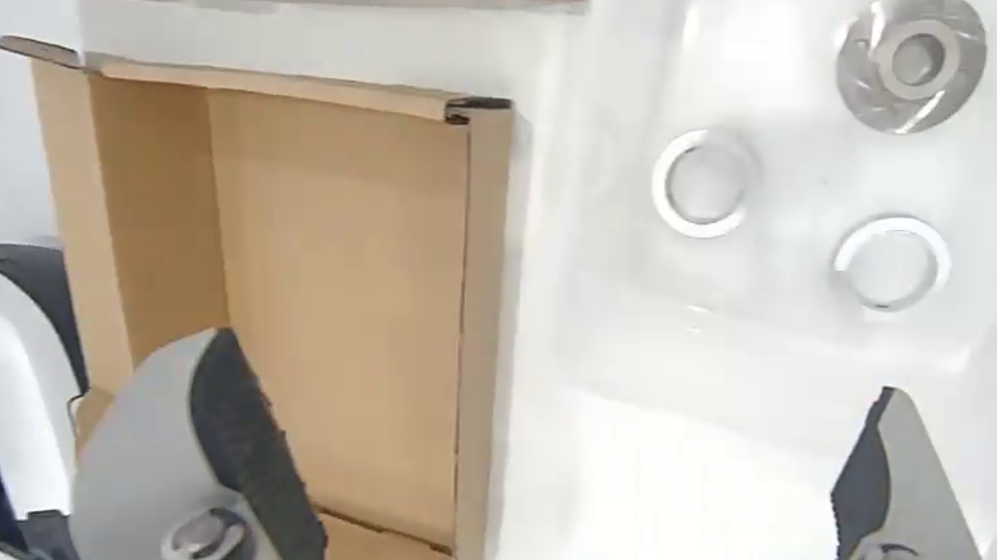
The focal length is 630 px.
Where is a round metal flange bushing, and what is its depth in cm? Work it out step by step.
Location: (914, 57)
Endpoints: (863, 11), (959, 108)
Size in the image = √((959 - 863)² + (108 - 11)²) = 136 px
Real size ≈ 5.6 cm
Depth = focal length · real size / size in the image = 630 · 5.6 / 136 = 25.9 cm
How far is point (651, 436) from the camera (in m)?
0.36
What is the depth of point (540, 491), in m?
0.40
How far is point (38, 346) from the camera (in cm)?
115.4
